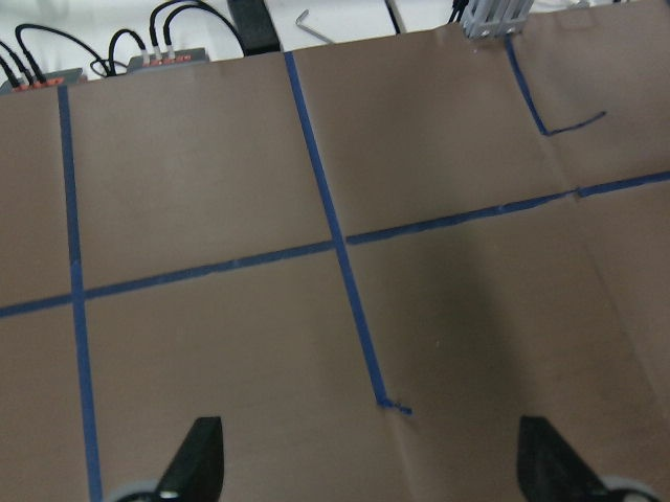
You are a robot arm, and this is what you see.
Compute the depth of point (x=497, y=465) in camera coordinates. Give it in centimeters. ~39.9 centimetres
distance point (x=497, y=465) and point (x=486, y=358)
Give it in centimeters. ~8.8 centimetres
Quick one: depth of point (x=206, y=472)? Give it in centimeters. ~12.6 centimetres
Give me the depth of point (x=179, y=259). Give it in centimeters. ~44.6 centimetres
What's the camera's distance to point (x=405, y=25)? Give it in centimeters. ~64.6 centimetres
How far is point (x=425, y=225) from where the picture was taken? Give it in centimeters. ~47.0 centimetres
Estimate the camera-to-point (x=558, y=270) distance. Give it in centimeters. ~46.1 centimetres
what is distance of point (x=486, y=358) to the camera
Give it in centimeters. ~42.9 centimetres
